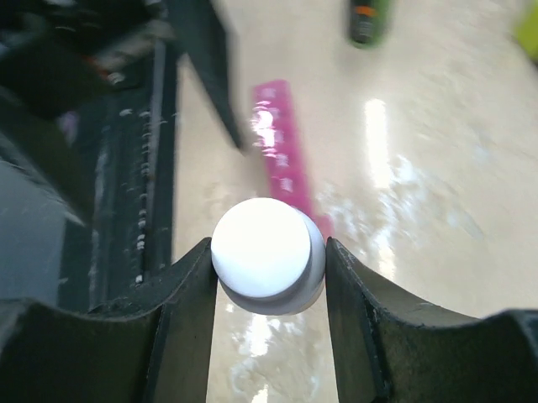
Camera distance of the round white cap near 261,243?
From where the picture was taken, the round white cap near 261,243 is about 4.7in away.
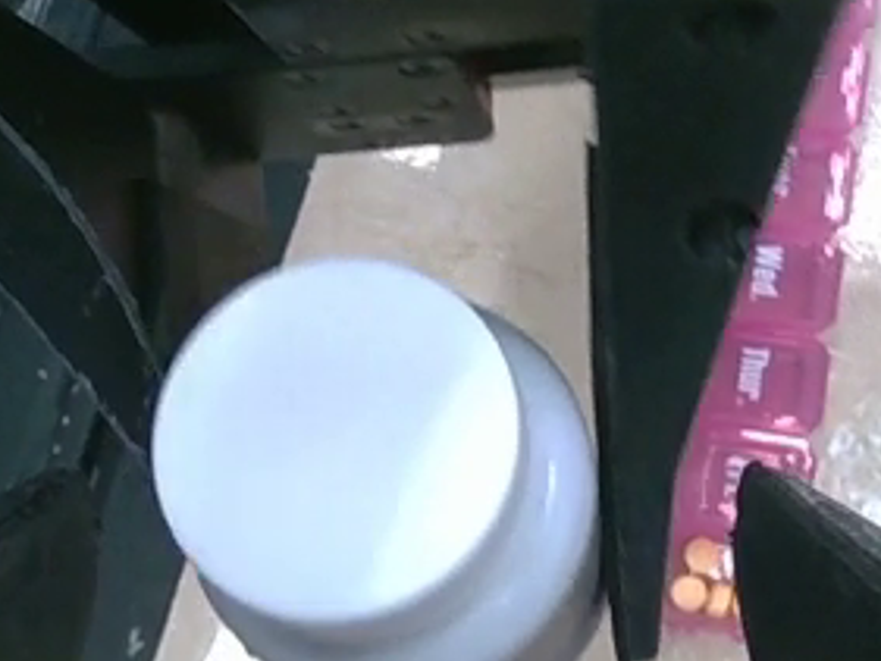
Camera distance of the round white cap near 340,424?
From where the picture was taken, the round white cap near 340,424 is about 4.9in away.
